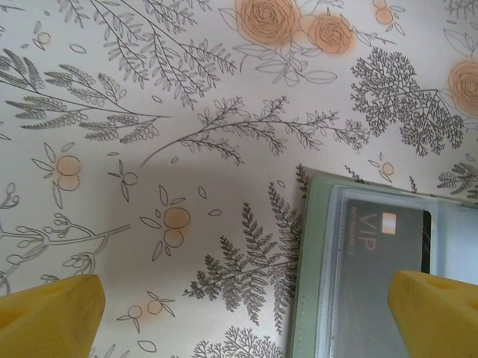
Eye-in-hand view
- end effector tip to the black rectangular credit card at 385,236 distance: 0.097 m
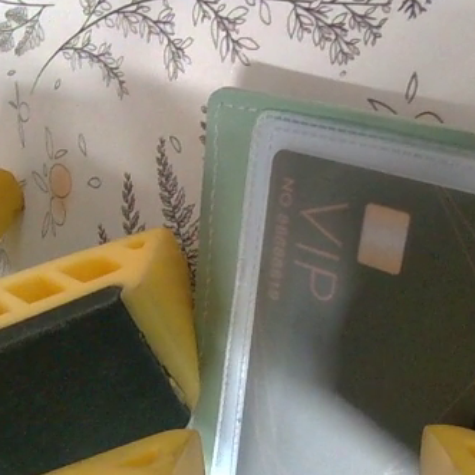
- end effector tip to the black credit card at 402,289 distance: 0.031 m
